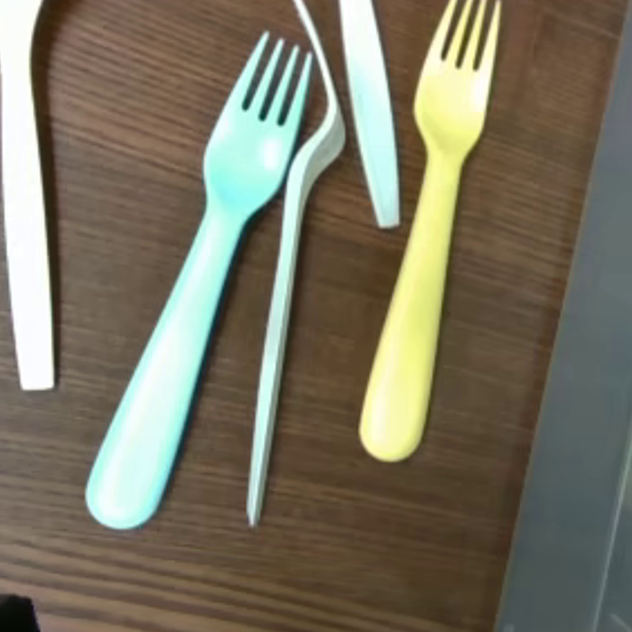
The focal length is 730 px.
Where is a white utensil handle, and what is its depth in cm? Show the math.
Pixel: (23, 193)
Edge pixels: (12, 44), (37, 389)
Span in pixels = sqrt((37 - 12)**2 + (389 - 44)**2) = 346 px
Actual span ~ 10.1 cm
Depth = focal length * actual span / span in pixels = 730 * 10.1 / 346 = 21.3 cm
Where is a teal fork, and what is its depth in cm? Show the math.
Pixel: (252, 137)
Edge pixels: (116, 527), (277, 73)
Span in pixels = sqrt((277 - 116)**2 + (527 - 73)**2) = 482 px
Actual span ~ 15.3 cm
Depth = focal length * actual span / span in pixels = 730 * 15.3 / 482 = 23.2 cm
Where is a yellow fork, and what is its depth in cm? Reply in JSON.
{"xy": [451, 99], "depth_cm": 24.9}
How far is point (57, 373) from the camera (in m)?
0.221
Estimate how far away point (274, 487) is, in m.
0.240
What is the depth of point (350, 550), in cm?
24.7
